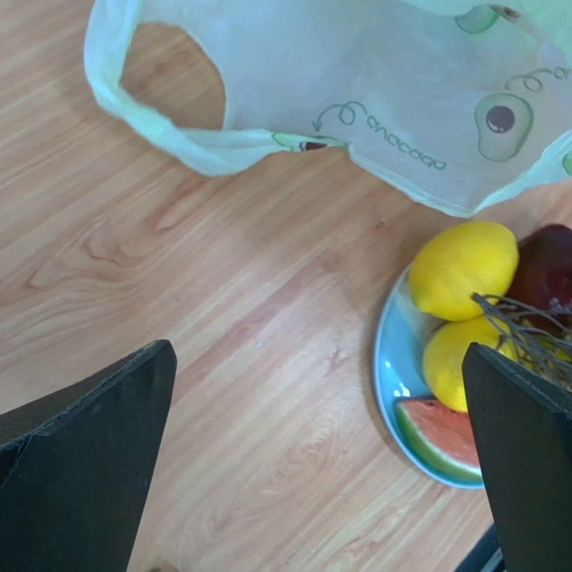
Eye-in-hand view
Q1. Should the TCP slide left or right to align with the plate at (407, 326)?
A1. right

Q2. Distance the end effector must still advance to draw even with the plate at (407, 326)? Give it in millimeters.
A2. about 157 mm

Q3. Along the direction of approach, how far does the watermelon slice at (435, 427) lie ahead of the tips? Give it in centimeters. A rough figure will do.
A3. about 9 cm

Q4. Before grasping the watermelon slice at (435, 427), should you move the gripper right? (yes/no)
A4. yes

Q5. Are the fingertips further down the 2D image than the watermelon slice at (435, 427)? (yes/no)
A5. no

